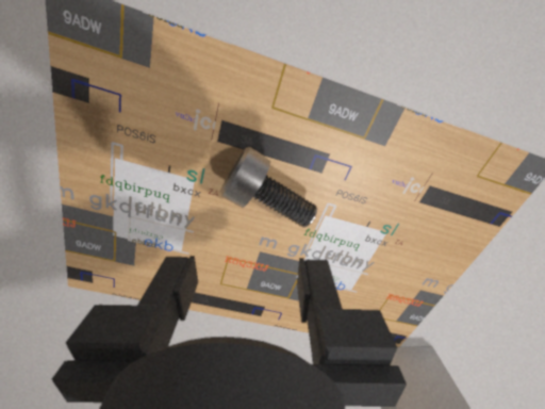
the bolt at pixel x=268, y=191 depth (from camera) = 0.16 m
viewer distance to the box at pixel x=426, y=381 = 0.25 m
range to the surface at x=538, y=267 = 0.24 m
